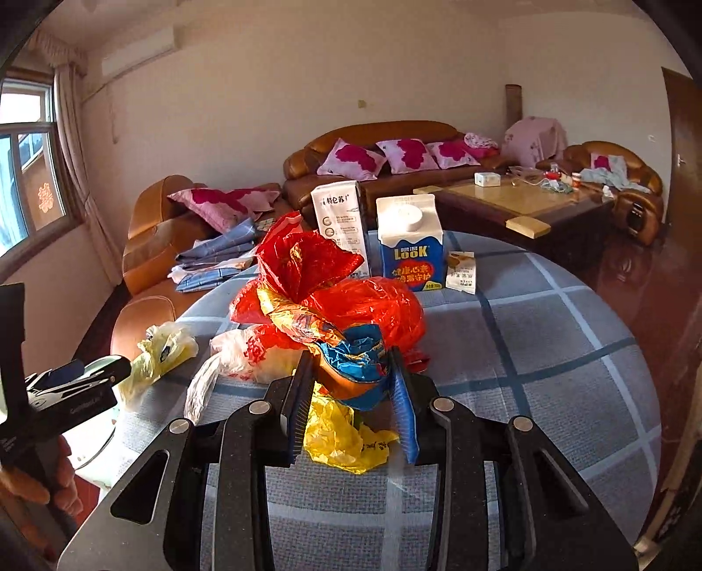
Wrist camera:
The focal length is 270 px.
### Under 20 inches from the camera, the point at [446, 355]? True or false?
True.

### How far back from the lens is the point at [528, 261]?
12.4 inches.

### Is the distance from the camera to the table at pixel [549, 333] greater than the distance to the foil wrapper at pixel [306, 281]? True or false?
True.

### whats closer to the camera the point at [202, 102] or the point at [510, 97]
The point at [202, 102].

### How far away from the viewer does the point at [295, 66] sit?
77.7 inches.

